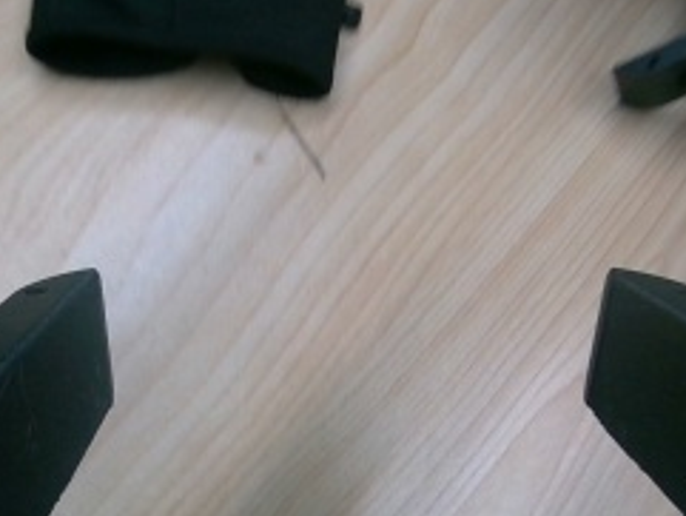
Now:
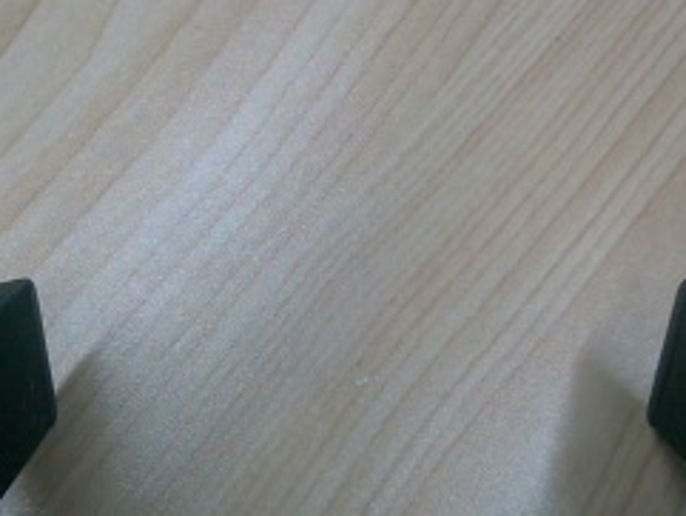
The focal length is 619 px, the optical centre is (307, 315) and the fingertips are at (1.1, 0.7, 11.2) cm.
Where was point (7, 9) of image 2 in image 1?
[56, 236]
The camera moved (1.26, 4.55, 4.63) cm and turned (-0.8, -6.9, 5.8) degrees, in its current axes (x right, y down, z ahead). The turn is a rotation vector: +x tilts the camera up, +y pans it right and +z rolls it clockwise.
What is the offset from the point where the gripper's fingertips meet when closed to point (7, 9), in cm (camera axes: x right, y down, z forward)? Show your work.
Match in image 1: (56, 236)
Lens distortion: small
Without the rotation = (56, 236) rotated by (0.8, 6.9, -5.8) degrees = (132, 252)
Disparity in y = 252 - 9 = 243 px
Pixels from centre = 252 - 315 = -63 px
Depth = (focal length × move down - pixels from centre × move ahead) / disparity = (619 × 4.55 - (-63) × 4.63) / 243 = (2816.45 - (-291.69)) / 243 = 3108.14 / 243 = 12.8 cm
Right of the camera = (x - centre x) × depth / focal length = (7 - 307) × 12.8 / 619 = -6.2 cm
Down from the camera = (y - centre y) × depth / focal length = (9 - 315) × 12.8 / 619 = -6.3 cm
Offset = (right, down, depth) - fingertips = (-6.2, -6.3, 12.8) - (1.1, 0.7, 11.2) = (-7.3, -7.0, 1.6) cm
Between the fingers? no
